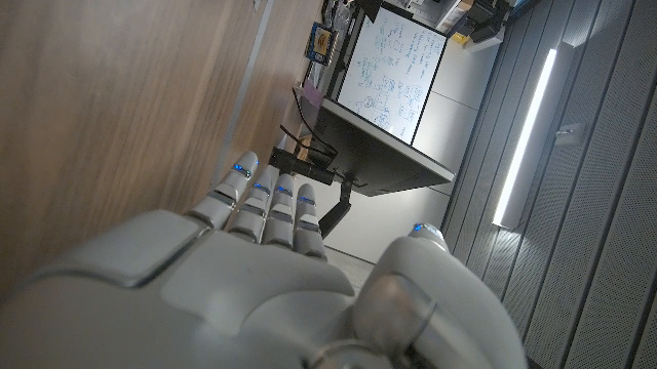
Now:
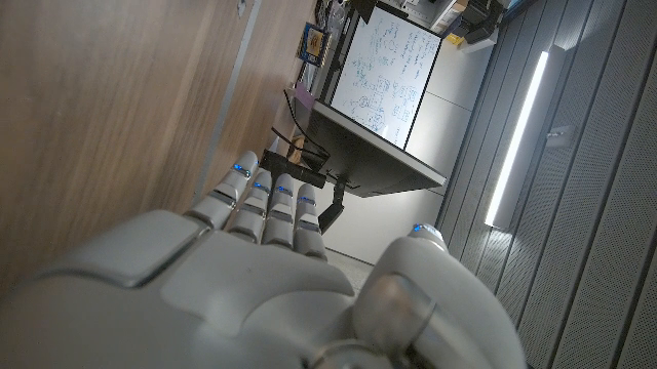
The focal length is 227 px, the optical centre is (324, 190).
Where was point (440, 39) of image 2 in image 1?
[446, 38]
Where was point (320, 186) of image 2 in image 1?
[329, 183]
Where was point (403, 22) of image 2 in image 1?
[409, 21]
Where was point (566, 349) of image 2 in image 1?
[578, 350]
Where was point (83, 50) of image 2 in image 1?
[120, 34]
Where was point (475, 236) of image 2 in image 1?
[483, 235]
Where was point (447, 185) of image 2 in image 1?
[454, 182]
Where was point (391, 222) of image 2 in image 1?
[397, 223]
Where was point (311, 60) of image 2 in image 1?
[318, 59]
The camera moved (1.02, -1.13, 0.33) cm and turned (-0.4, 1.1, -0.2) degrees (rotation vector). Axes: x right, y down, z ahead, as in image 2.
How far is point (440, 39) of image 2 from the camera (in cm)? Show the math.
In image 1: (446, 38)
Lens distortion: small, but non-square pixels can throw off triangulation
Estimated depth ≈ 206.7 cm
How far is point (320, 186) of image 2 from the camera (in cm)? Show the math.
In image 1: (329, 183)
Lens distortion: small
Without the rotation = (329, 183) rotated by (0.4, -1.1, 0.2) degrees = (325, 181)
Disparity in x = 325 - 320 = 5 px, too small to triangulate
Estimated depth ≈ 59.3 cm
